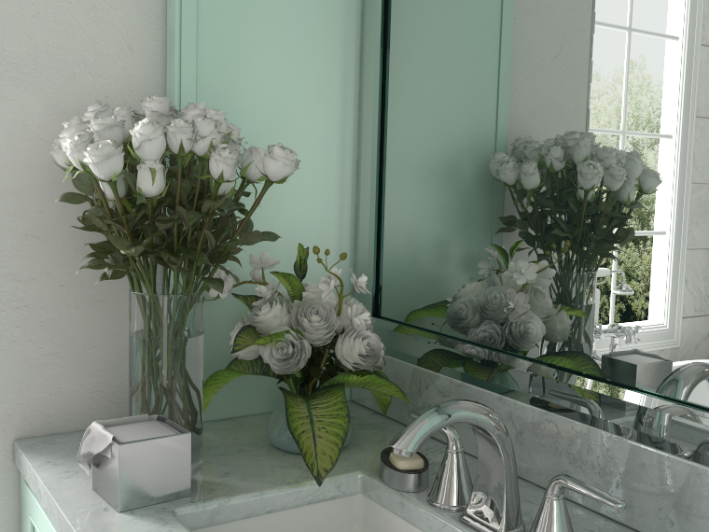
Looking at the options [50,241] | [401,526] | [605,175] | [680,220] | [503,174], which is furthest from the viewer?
[50,241]

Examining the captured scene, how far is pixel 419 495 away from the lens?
1.36 metres

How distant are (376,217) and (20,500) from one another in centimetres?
90

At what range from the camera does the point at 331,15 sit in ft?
5.84

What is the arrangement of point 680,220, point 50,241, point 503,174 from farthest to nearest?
point 50,241 → point 503,174 → point 680,220

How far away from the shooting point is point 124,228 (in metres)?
1.38

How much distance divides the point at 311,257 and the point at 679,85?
35.3 inches

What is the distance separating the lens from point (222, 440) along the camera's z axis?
161cm

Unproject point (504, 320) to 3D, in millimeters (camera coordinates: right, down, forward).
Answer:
(269, 98, 1480)

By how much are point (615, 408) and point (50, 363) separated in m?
1.04

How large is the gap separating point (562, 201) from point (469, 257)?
25 centimetres

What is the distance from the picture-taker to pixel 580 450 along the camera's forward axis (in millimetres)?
1317

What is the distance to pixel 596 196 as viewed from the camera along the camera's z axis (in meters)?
1.29

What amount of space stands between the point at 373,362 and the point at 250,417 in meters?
0.39

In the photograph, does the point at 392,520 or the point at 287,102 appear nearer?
the point at 392,520

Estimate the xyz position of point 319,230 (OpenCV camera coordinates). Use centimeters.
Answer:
(-8, -8, 182)

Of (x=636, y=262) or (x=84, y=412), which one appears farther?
(x=84, y=412)

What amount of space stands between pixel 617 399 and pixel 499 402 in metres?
0.27

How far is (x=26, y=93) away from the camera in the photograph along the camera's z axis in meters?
1.53

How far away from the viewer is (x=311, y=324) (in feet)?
4.85

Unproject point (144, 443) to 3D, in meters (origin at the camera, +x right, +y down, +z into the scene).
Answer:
(-0.32, 0.27, 1.27)

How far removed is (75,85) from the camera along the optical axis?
157 centimetres

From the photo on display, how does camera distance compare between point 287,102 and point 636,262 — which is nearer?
point 636,262
